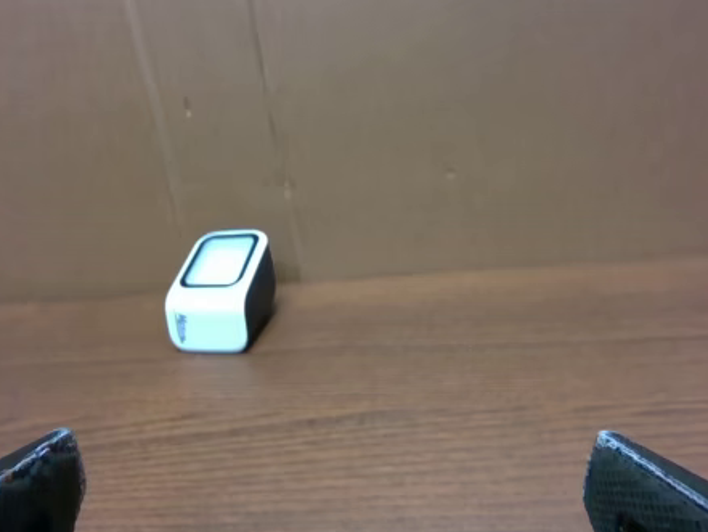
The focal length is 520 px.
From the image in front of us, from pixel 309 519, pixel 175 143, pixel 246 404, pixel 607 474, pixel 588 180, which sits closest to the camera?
pixel 607 474

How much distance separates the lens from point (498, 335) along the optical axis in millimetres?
489

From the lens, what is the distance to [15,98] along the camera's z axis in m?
0.62

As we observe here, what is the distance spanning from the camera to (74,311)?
67.5cm

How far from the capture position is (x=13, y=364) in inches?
22.02

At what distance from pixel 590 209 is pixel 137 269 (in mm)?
571

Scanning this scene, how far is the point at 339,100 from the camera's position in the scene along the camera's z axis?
22.80 inches

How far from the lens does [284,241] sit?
65.2 cm

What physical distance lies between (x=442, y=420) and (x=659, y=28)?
1.427 ft

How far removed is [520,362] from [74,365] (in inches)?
17.63

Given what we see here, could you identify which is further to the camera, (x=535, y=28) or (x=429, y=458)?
(x=535, y=28)

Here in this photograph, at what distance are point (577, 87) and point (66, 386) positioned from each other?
600 millimetres

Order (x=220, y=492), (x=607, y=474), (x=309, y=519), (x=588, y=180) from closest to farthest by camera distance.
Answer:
(x=607, y=474) < (x=309, y=519) < (x=220, y=492) < (x=588, y=180)

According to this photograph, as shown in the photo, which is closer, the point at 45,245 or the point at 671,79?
the point at 671,79

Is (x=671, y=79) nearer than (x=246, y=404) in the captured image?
No

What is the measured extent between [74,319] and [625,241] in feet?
2.21

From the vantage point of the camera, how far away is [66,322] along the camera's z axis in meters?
0.65

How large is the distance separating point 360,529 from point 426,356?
190 mm

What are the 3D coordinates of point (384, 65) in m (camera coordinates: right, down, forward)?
(0.032, -0.215, 0.559)

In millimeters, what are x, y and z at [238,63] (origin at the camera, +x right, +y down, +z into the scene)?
(-130, -226, 577)

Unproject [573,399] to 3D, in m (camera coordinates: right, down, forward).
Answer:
(0.164, 0.099, 0.394)

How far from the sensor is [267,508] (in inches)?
13.17

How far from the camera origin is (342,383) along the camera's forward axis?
1.475 ft
